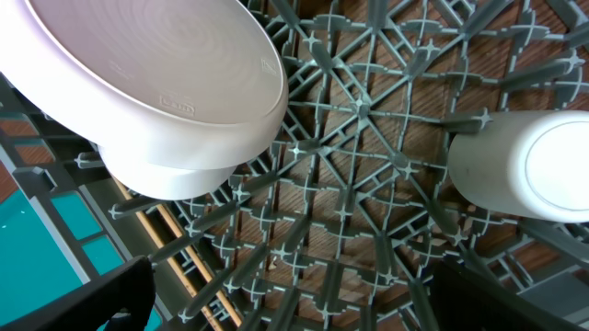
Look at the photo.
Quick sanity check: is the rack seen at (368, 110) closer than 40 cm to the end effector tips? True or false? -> true
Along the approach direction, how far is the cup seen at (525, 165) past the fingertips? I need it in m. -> 0.069 m
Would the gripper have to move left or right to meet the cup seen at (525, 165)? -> right
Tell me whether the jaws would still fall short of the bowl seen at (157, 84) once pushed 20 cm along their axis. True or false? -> false
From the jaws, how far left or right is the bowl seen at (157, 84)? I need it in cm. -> 6.8 cm to the left
